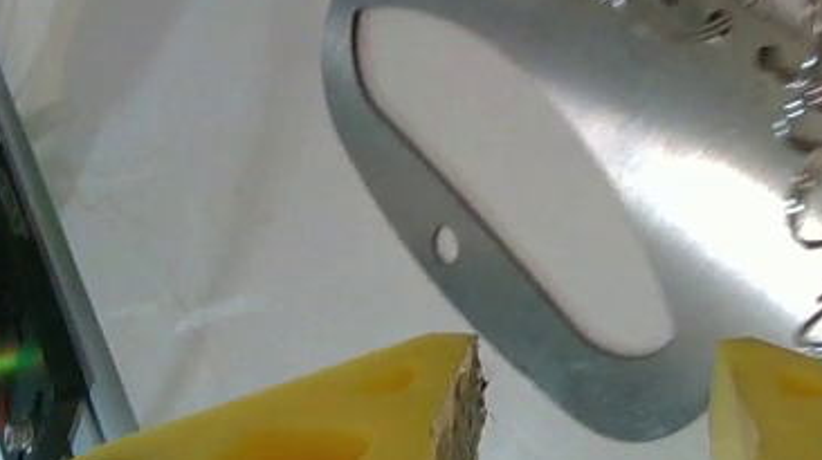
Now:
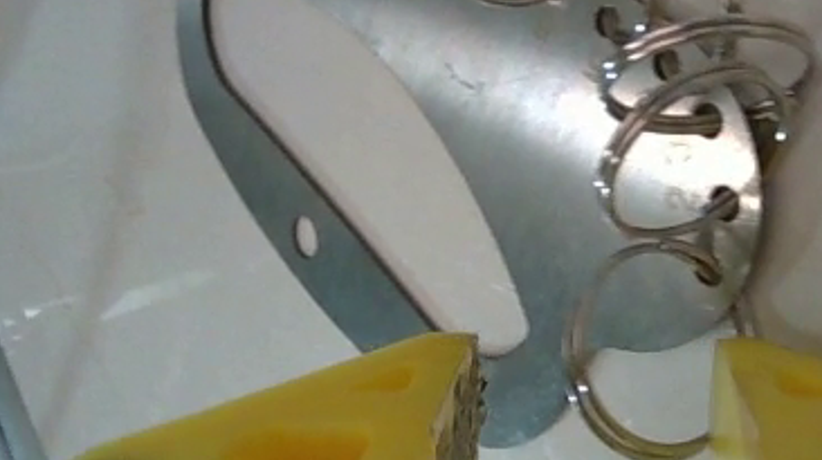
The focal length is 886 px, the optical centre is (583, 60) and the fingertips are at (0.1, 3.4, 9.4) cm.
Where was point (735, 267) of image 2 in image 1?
out of view
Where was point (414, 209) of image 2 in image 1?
[561, 222]
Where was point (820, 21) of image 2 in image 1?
out of view
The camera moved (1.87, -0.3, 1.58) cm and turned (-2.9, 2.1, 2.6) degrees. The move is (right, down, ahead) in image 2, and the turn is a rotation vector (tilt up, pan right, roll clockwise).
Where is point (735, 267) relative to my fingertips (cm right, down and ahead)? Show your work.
In image 1: out of view, so can't triangulate
Estimated depth: about 10.2 cm
Right of the camera = (x - centre x) * depth / focal length = (735 - 583) * 10.2 / 886 = 1.7 cm
Down from the camera = (y - centre y) * depth / focal length = (267 - 60) * 10.2 / 886 = 2.4 cm
From the fingertips = (right, down, depth) - fingertips = (1.7, 2.4, 10.2) - (0.1, 3.4, 9.4) = (1.6, -1.0, 0.8) cm
Between the fingers? maybe
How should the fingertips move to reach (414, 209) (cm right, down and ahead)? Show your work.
In image 1: (561, 222)
Lens distortion: small
Without the rotation = (561, 222) rotated by (2.9, -2.1, -2.6) degrees = (535, 178)
Shift in x = 535 - 414 = 121 px
Pixels from centre = 535 - 583 = -48 px
Depth = (focal length * move right - pixels from centre * move ahead) / shift = (886 * 1.87 - (-48) * 1.58) / 121 = (1656.82 - (-75.84)) / 121 = 1732.66 / 121 = 14.3 cm
Right of the camera = (x - centre x) * depth / focal length = (414 - 583) * 14.3 / 886 = -2.7 cm
Down from the camera = (y - centre y) * depth / focal length = (209 - 60) * 14.3 / 886 = 2.4 cm
From the fingertips = (right, down, depth) - fingertips = (-2.7, 2.4, 14.3) - (0.1, 3.4, 9.4) = (-2.8, -1.0, 4.9) cm
Between the fingers? no
